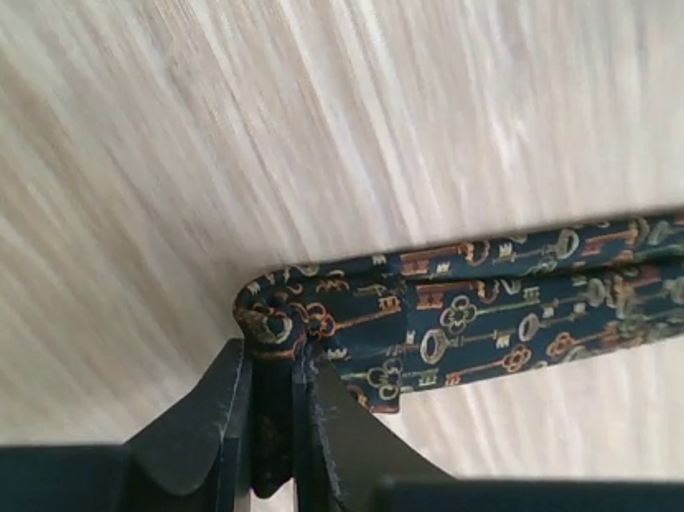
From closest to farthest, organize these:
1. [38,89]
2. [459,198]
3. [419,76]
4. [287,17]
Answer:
1. [38,89]
2. [287,17]
3. [419,76]
4. [459,198]

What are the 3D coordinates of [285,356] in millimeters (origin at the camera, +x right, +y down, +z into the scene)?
(-12, 21, 132)

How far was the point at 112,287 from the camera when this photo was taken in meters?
0.132

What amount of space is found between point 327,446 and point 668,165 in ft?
0.634

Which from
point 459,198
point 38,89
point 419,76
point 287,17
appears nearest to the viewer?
point 38,89

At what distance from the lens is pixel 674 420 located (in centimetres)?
31.7

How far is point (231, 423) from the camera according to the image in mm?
92

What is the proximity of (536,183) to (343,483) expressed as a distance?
14.6 centimetres

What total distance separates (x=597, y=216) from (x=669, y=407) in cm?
13.9

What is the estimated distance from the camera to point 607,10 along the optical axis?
186 mm

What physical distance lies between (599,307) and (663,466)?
0.162 metres

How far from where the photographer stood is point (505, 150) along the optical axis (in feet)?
0.601

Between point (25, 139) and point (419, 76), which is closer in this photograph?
point (25, 139)

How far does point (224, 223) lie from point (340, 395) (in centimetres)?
5.3

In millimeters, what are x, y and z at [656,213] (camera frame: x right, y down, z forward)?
(111, -15, 239)

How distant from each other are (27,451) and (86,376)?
11.2 cm

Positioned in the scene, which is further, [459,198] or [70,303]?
[459,198]

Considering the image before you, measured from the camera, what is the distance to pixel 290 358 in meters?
0.133

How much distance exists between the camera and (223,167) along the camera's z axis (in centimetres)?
13.7

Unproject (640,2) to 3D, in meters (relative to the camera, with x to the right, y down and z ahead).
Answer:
(0.084, -0.072, 0.192)

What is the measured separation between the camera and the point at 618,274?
8.83 inches

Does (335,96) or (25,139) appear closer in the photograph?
(25,139)

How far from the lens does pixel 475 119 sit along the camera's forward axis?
0.567ft
